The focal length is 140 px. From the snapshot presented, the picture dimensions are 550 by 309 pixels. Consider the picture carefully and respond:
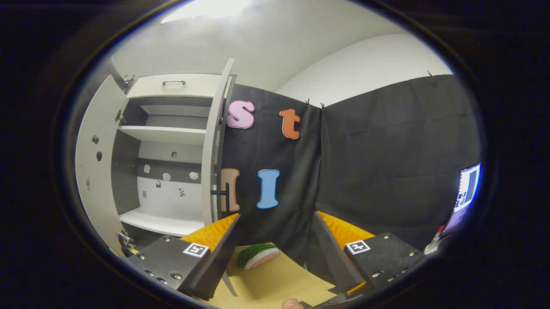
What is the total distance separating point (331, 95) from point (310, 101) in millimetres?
259

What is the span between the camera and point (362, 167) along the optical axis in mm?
779

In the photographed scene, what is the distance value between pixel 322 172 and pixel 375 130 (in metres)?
0.558

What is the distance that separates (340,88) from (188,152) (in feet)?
4.962

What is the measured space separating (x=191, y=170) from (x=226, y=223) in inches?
28.07

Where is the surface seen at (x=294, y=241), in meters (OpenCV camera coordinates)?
(0.158, 0.788, 0.935)

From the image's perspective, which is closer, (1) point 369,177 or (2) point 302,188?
(1) point 369,177

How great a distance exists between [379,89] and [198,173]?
55.39 inches

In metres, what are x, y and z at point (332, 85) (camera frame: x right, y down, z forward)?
(0.646, -0.928, 1.272)

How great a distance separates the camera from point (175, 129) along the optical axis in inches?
15.70

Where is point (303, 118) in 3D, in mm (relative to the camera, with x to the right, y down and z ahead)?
(244, -392, 1147)

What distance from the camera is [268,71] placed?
195.1 centimetres

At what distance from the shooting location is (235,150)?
0.873m

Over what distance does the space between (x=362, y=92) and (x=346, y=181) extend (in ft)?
3.005

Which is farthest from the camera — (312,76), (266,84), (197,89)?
(266,84)

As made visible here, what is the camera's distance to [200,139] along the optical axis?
538 millimetres

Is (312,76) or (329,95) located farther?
(312,76)

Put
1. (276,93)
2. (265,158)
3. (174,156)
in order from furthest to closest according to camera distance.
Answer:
(276,93)
(265,158)
(174,156)

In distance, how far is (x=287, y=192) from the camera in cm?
97.7

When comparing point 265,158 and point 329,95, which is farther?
point 329,95

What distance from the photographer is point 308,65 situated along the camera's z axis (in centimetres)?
173.1

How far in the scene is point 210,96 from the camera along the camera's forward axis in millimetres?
471

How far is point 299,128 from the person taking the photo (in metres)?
1.111
